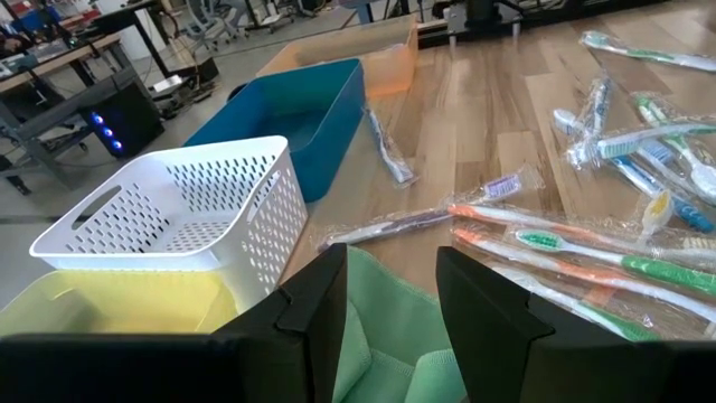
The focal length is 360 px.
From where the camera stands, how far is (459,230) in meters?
0.299

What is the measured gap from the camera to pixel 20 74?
259.8 centimetres

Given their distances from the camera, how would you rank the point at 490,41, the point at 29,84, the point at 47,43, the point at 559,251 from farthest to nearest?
the point at 47,43 → the point at 29,84 → the point at 490,41 → the point at 559,251

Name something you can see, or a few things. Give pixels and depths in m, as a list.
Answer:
- folded green cloth (386, 341): 0.240 m

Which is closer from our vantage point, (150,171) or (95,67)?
(150,171)

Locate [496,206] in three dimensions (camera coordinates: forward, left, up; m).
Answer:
(0.302, -0.113, -0.002)

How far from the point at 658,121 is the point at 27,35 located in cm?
452.7

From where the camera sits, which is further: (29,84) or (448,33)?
(29,84)

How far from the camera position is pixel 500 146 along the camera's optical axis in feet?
1.258

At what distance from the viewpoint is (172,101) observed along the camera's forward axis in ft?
12.179

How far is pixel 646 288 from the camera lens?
21.2 cm

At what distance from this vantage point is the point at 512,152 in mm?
369

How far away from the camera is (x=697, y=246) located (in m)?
0.226

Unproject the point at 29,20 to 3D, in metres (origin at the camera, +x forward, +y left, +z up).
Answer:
(3.180, 2.925, 1.627)

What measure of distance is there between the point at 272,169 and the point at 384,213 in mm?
115

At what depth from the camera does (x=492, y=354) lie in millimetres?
71

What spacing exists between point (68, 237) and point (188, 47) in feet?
18.029

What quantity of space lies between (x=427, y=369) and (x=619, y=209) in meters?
0.200
